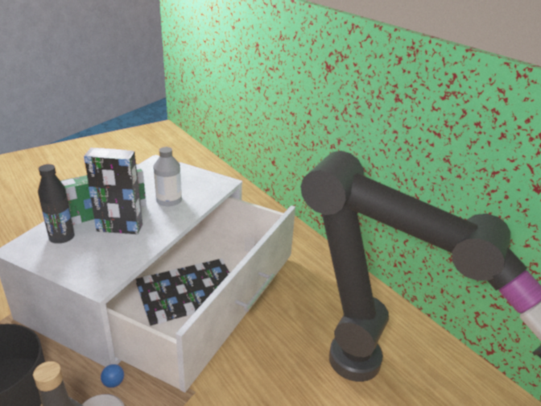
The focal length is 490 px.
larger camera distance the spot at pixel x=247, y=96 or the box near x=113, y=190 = the spot at pixel x=247, y=96
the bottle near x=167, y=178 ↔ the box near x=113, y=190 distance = 14.7 centimeters
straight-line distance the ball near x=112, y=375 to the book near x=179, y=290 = 26.0 centimeters
